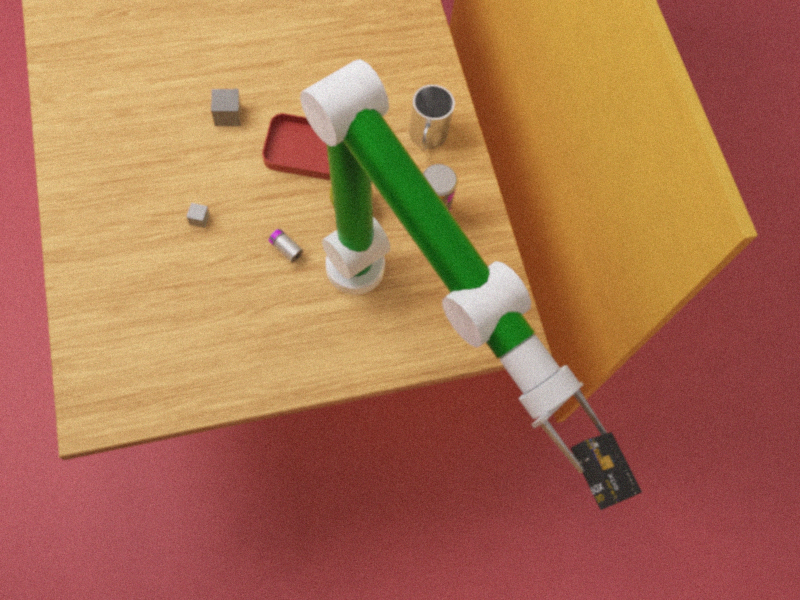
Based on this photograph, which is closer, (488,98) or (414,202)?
(414,202)

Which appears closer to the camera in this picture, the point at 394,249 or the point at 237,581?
the point at 394,249

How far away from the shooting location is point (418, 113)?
157.5 cm

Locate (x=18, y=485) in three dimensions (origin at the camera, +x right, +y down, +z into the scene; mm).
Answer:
(-895, 435, 1937)

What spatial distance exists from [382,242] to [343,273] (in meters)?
0.091

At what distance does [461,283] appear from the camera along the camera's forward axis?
43.70 inches

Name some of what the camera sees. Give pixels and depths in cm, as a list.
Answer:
- battery (286, 245): 152.5 cm
- box (606, 470): 108.7 cm

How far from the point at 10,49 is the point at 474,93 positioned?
135.2 centimetres

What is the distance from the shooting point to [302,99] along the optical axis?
1.122m

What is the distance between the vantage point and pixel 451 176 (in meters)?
1.503

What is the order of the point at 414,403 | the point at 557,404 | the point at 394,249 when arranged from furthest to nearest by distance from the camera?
the point at 414,403, the point at 394,249, the point at 557,404

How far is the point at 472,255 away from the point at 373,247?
0.352 m

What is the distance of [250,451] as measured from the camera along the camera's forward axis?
79.01 inches

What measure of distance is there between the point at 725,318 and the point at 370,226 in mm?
1278

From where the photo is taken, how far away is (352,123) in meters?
1.099

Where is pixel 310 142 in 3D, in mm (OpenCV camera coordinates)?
(-179, -314, 1648)

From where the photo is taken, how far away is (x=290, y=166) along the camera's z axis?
5.240ft

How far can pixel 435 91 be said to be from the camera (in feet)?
5.298
